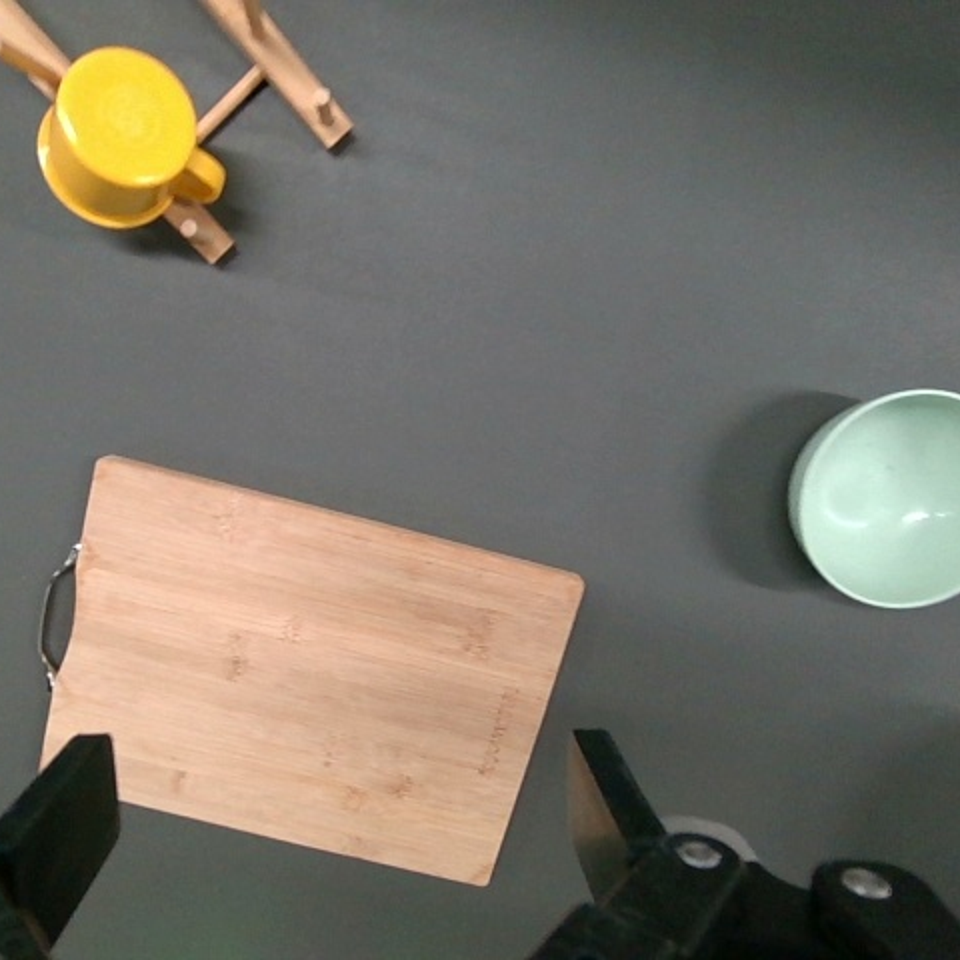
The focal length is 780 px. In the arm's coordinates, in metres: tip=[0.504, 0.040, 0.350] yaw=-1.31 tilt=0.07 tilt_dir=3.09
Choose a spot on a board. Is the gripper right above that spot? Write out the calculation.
Board: pixel (305, 675)
Going straight down, the gripper lands at: (389, 500)
Gap right in the image ≈ -0.059 m
Gap up in the image ≈ -0.118 m
Image right, in the arm's axes = (cos(yaw), sin(yaw)) = (cos(-1.31), sin(-1.31)) = (0.258, -0.966)
Image up, in the arm's axes = (-sin(yaw), cos(yaw)) = (0.966, 0.258)
Move = gap right × image right + gap up × image up = -0.059 × (0.258, -0.966) + (-0.118) × (0.966, 0.258) = (-0.129, 0.027) m
Target = tip + move = (0.504, 0.040) + (-0.129, 0.027) = (0.375, 0.067) m
Length of the move = √((-0.129)² + 0.027²) = 0.132 m
Lined up (within 0.02 m)? 0.132 ≥ 0.02, so no
